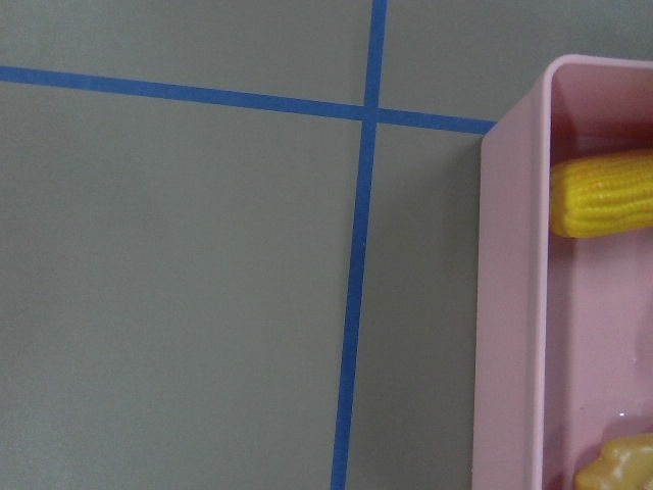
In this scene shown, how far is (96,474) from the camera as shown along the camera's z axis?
311 millimetres

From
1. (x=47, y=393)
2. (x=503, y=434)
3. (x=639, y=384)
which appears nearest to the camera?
(x=503, y=434)

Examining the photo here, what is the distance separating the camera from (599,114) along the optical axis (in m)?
0.294

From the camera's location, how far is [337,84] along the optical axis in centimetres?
32.5

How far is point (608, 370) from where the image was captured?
0.330 m

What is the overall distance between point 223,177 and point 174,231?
1.92 inches

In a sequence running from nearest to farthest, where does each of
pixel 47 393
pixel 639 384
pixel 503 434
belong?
pixel 503 434, pixel 47 393, pixel 639 384

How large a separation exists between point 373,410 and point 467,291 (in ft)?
0.340

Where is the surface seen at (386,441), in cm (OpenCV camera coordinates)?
(4.0, 13.1, 32.2)

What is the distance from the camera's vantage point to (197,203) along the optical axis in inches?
12.53

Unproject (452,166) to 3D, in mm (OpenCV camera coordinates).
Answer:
(87, -56, 329)

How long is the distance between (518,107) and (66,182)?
0.284m

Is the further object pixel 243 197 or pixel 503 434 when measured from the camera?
pixel 243 197

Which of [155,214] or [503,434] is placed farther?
[155,214]

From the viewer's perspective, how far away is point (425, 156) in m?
0.328

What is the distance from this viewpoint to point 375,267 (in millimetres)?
324

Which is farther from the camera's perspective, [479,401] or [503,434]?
[479,401]

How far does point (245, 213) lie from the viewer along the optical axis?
12.60 inches

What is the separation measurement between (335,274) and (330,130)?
0.098 metres

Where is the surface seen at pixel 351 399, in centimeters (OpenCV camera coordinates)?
(1.7, 10.3, 32.1)

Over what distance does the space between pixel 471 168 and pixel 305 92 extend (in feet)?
0.414

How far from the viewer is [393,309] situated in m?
0.324

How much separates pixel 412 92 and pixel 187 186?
0.167m
